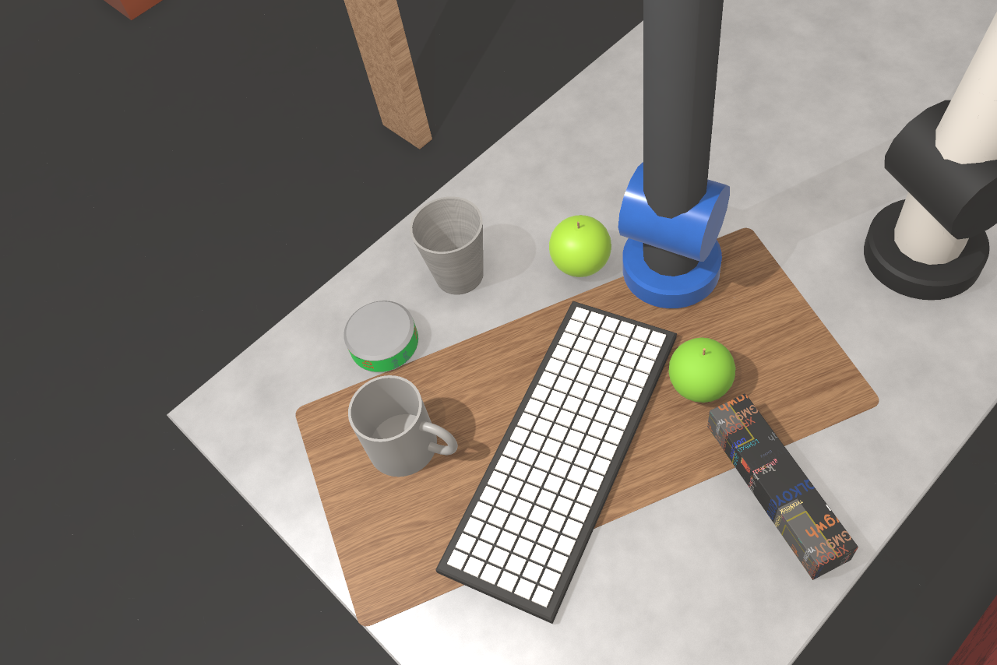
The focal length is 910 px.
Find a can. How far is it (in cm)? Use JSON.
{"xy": [381, 336], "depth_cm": 107.0}
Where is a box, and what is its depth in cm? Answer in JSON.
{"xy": [781, 487], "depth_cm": 90.5}
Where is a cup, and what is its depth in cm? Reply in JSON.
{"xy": [447, 234], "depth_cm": 113.2}
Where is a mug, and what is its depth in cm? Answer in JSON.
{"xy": [389, 418], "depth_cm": 104.4}
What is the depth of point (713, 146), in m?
1.215
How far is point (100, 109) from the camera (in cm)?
261.4
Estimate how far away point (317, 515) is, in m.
0.994
